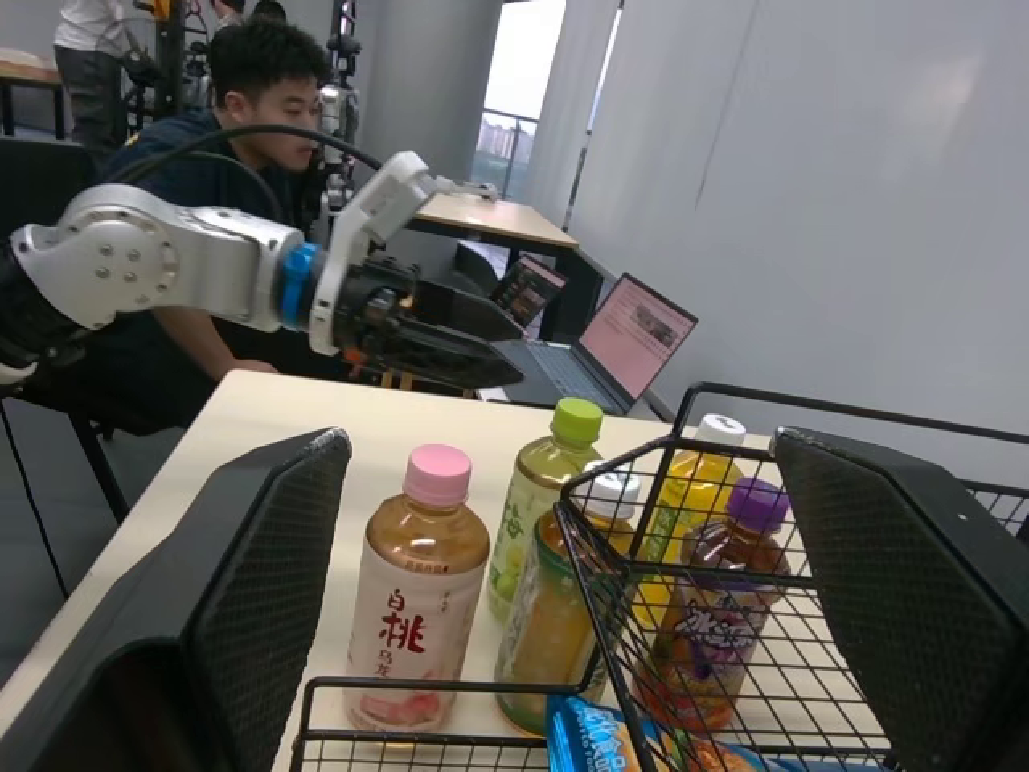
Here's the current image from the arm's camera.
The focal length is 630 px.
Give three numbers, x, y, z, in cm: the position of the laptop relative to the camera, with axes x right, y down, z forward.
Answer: 23.1, -11.4, 122.3
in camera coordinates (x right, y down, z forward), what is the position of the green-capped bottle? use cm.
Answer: 1.9, 4.4, 38.3
